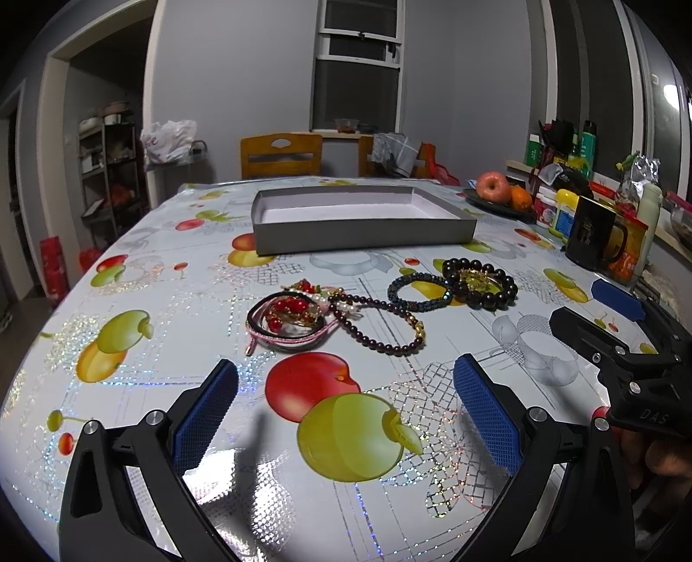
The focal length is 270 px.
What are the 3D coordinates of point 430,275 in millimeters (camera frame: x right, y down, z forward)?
(82, -10, 250)

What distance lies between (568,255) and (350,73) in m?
1.49

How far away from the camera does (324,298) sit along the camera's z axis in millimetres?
203

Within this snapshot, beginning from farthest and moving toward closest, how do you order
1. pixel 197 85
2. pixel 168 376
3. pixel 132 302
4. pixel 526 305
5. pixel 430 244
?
pixel 197 85 → pixel 430 244 → pixel 526 305 → pixel 132 302 → pixel 168 376

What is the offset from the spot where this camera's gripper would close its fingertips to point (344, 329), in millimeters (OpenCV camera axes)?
(-1, -3, 58)

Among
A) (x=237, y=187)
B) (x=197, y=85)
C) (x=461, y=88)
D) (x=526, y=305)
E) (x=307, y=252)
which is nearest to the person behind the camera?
(x=526, y=305)

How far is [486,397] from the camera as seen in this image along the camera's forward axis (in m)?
0.08

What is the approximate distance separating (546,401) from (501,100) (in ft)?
4.72

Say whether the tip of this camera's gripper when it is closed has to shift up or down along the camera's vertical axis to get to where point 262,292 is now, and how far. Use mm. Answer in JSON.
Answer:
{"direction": "up", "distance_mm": 29}

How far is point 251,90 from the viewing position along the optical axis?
1.05 metres

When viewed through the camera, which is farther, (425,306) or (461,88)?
(461,88)

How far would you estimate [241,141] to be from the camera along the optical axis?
3.672 feet

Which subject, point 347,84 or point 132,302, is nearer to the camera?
point 132,302

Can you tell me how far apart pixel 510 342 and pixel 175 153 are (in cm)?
135.4

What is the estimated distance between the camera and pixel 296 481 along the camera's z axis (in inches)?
3.71

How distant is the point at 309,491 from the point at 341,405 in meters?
0.05

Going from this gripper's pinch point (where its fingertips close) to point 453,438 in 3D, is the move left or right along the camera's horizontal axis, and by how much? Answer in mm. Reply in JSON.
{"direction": "right", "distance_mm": 56}

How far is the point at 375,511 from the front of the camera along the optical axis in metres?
0.08

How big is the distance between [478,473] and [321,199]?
0.44m

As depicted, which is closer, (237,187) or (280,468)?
(280,468)

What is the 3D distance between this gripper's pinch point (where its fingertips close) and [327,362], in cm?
3.5

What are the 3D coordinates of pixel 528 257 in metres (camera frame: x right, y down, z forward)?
(0.276, -0.043, 0.335)

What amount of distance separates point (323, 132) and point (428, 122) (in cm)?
64.4

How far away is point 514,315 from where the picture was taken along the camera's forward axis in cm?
20.9

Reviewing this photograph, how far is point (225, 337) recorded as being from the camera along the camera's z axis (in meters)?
0.17

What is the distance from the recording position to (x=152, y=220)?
40.1 cm

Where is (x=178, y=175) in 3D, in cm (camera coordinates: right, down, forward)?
(-94.7, -62.0, 119.1)
